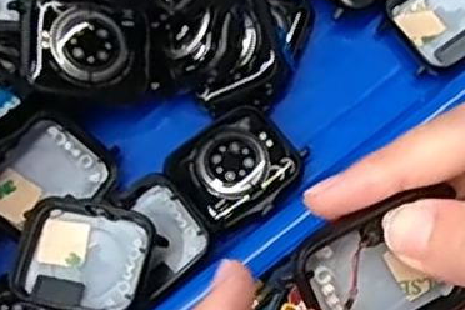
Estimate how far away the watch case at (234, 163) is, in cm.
27.2
